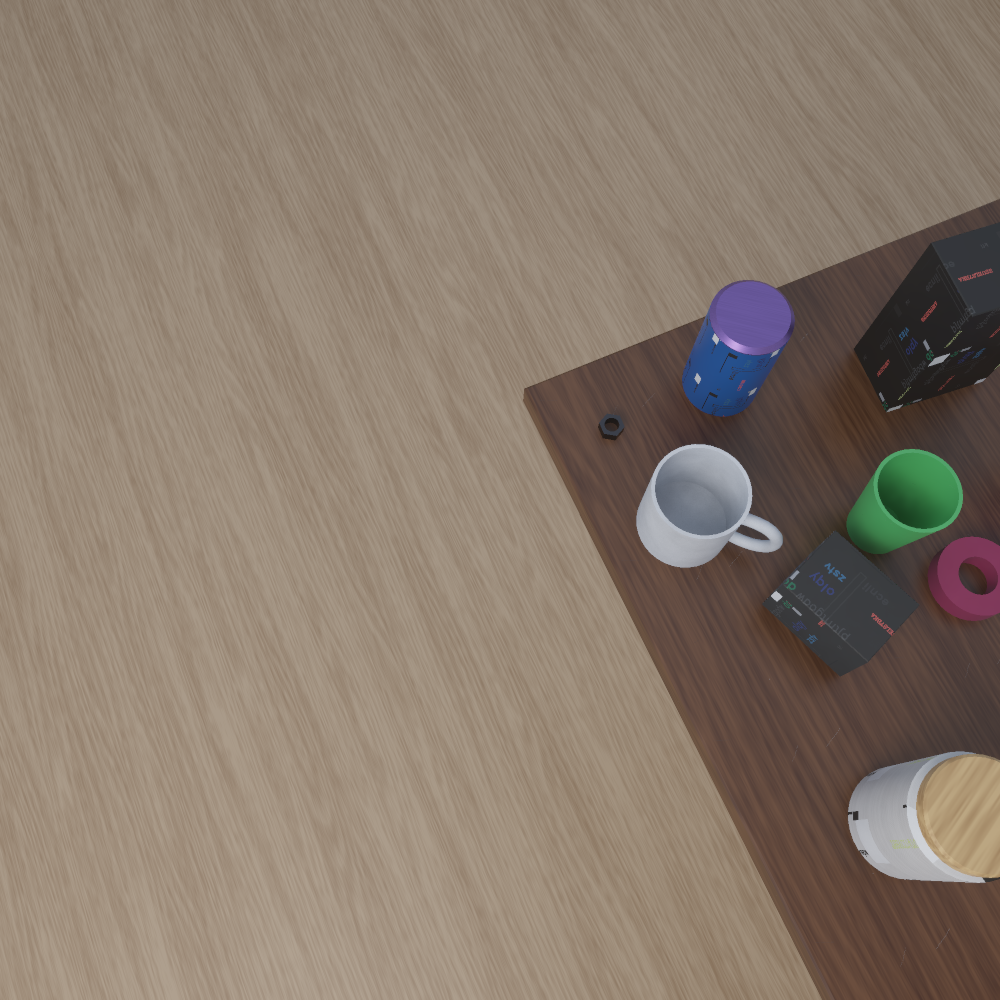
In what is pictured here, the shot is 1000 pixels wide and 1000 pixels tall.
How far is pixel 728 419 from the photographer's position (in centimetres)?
88.2

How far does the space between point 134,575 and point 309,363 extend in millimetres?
495

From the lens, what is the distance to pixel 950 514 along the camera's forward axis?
2.514ft

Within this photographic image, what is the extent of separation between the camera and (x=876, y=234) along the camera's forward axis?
2008 mm

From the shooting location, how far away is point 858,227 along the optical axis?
2013mm

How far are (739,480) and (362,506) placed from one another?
1094 mm

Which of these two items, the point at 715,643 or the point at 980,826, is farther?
the point at 715,643

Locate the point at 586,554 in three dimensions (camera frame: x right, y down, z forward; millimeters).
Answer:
(152, 96, 1775)

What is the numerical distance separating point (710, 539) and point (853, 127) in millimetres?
1656

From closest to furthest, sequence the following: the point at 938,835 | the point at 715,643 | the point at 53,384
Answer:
the point at 938,835
the point at 715,643
the point at 53,384

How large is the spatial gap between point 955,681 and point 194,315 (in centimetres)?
154.0

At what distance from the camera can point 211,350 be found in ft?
6.219

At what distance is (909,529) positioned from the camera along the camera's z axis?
29.74 inches

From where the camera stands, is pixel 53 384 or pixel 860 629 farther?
pixel 53 384

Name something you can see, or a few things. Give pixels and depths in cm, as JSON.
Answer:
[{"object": "mug", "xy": [699, 507], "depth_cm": 85.0}]

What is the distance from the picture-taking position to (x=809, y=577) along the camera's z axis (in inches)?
30.30

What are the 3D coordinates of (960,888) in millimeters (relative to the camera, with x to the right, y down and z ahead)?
(344, 290, 756)

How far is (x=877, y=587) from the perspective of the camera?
768 millimetres
